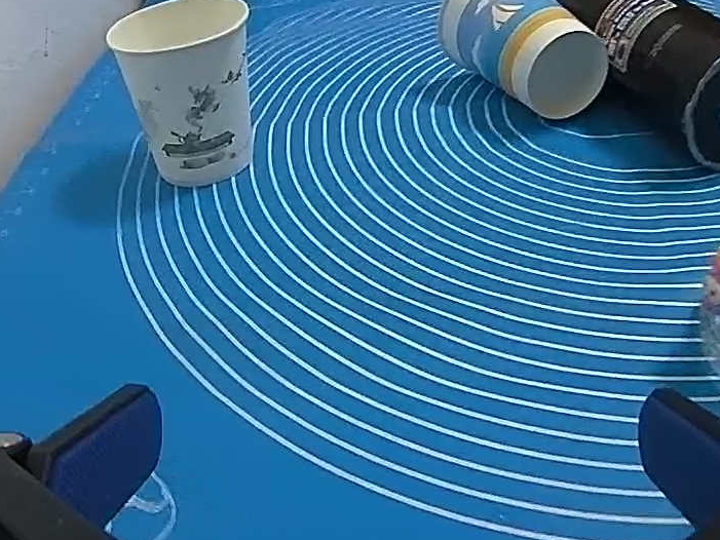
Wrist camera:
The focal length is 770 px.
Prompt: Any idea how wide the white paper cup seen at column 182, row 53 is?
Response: Around 55 mm.

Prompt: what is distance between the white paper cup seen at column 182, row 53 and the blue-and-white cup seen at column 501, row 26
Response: Around 167 mm.

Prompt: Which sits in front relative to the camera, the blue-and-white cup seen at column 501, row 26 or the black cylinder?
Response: The black cylinder.

